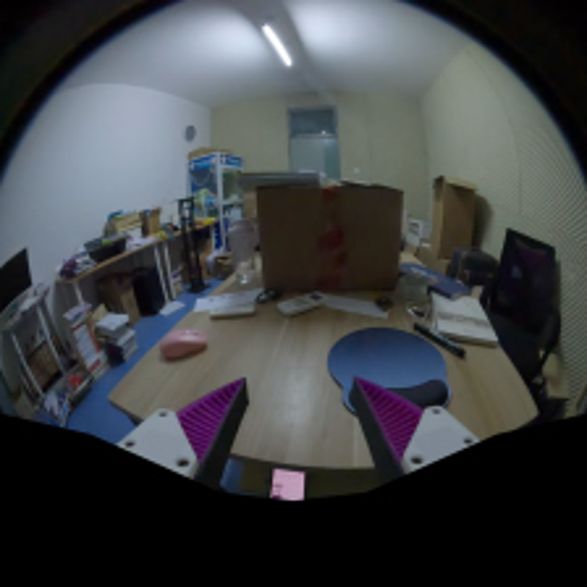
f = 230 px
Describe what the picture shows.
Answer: A wide fisheye view of a cluttered office, with a gripper's two jaws in front of a wooden desk that holds a cardboard box, a mouse pad, papers and other small items.
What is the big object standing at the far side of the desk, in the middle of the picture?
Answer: It is a brown cardboard box with reddish tape down its front.
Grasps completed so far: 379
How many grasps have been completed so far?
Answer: 379 grasps
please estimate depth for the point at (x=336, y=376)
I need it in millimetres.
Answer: 355 millimetres
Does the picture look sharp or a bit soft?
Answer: A bit soft
